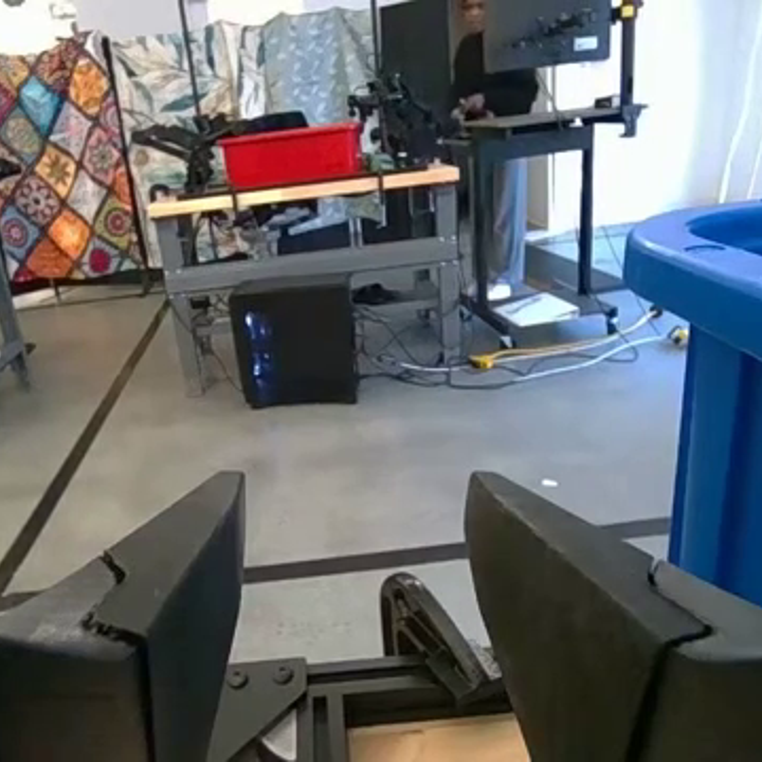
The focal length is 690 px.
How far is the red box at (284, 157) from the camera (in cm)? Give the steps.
Physical size ≈ 51.1 cm
Opposite edges: (228, 165), (358, 148)
Size in pixels = √((358 - 228)² + (165 - 148)²) = 131 px
Depth = focal length · physical size / size in pixels = 690 · 51.1 / 131 = 269.2 cm
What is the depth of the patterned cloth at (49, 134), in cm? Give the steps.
Physical size ≈ 149.5 cm
Opposite edges: (30, 56), (85, 276)
Size in pixels = √((85 - 30)² + (276 - 56)²) = 227 px
Depth = focal length · physical size / size in pixels = 690 · 149.5 / 227 = 454.4 cm
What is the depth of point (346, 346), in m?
2.65
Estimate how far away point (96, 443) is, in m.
2.65
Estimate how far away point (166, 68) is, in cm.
462.6
